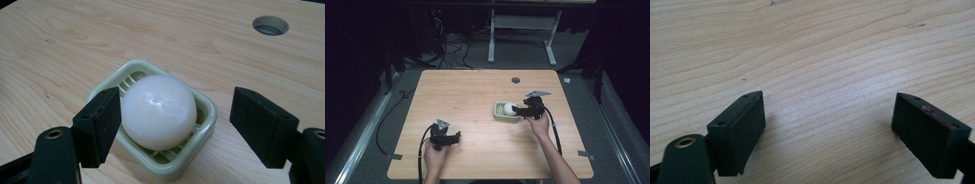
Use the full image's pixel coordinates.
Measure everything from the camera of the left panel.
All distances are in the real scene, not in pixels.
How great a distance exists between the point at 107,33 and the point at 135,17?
0.201 feet

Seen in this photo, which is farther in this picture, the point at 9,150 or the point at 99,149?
the point at 9,150

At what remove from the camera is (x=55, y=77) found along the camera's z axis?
24.8 cm

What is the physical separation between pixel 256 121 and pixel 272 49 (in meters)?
0.195

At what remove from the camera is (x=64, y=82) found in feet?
0.782

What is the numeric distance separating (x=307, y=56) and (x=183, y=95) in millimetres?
190

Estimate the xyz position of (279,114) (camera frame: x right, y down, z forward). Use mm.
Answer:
(49, 9, 69)

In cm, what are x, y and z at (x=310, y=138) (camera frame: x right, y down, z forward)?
(5.4, 1.7, 6.0)

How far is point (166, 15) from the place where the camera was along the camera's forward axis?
30.1 centimetres

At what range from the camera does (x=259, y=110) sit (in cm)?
7.8

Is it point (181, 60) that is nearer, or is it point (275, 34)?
point (181, 60)

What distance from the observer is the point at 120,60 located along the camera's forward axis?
25.1 cm

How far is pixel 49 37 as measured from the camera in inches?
12.21

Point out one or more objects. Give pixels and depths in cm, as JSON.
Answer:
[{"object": "pale green slatted soap dish", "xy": [203, 124], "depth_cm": 14.5}, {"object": "white round soap", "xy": [158, 111], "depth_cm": 13.3}]

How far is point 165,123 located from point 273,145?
7.4 centimetres

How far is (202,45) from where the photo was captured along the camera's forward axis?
0.810 feet

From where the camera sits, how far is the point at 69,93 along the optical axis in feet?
0.743

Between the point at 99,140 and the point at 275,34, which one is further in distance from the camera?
the point at 275,34
